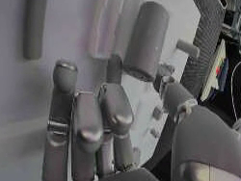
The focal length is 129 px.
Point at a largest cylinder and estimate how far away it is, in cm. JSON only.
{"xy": [145, 40], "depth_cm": 12.0}
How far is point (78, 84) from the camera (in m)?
0.13
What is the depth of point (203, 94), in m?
1.20
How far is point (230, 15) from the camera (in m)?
1.42
